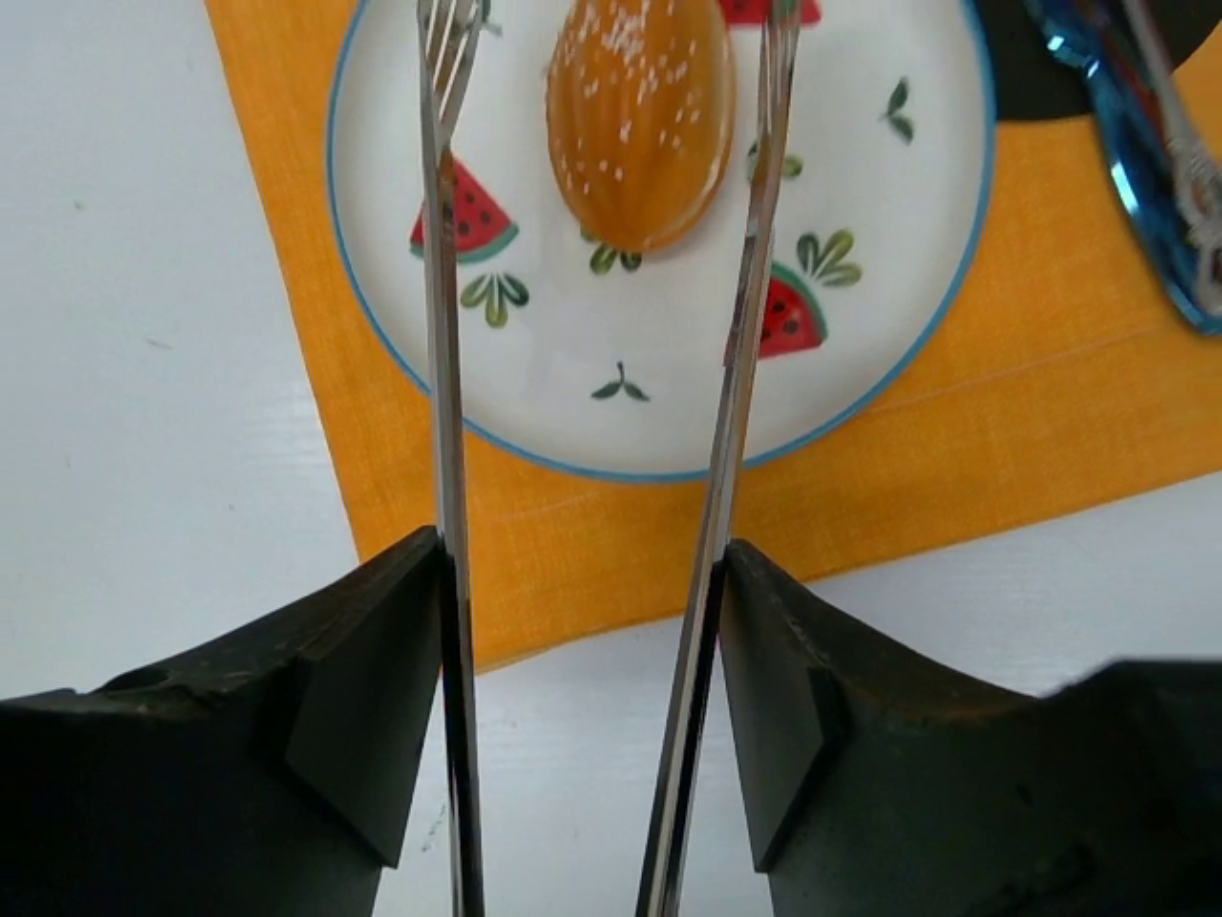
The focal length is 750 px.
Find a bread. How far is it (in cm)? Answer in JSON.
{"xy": [642, 67], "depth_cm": 19.6}
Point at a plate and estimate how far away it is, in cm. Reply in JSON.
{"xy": [592, 342], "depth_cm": 24.5}
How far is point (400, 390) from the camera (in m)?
0.26
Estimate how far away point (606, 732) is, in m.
0.26
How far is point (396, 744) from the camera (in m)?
0.12
